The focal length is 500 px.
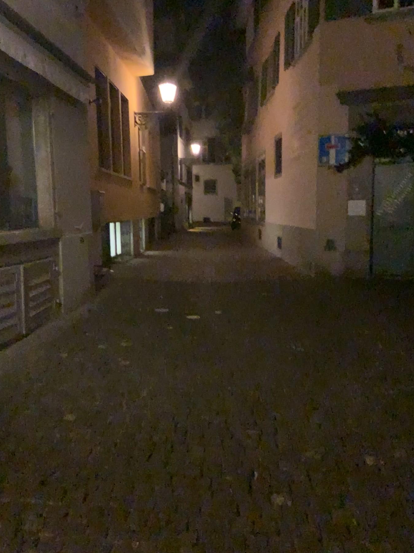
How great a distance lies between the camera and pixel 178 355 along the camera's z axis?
15.2 feet

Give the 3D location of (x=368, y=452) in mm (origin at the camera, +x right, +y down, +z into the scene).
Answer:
(968, 1057, 3006)

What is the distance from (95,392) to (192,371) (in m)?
0.89

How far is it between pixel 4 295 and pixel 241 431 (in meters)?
2.82

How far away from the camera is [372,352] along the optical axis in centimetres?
486

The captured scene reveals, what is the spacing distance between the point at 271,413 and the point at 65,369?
1.78 metres

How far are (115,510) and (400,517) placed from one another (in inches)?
53.2

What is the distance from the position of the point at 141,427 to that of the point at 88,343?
1.89m

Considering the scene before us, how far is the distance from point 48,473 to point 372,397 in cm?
243

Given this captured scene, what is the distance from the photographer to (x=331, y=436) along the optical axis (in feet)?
10.5

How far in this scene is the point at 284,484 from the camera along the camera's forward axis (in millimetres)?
2617

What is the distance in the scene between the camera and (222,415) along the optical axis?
341cm

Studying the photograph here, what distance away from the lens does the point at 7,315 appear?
4.78 metres

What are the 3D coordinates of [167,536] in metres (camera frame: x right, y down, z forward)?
(-0.18, 1.14, 2.19)

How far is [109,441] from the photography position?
2983 mm

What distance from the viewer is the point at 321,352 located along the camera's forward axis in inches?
191

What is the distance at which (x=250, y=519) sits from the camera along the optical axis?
7.64ft

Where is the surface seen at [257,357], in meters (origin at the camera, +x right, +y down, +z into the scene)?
(0.47, 0.76, 4.67)
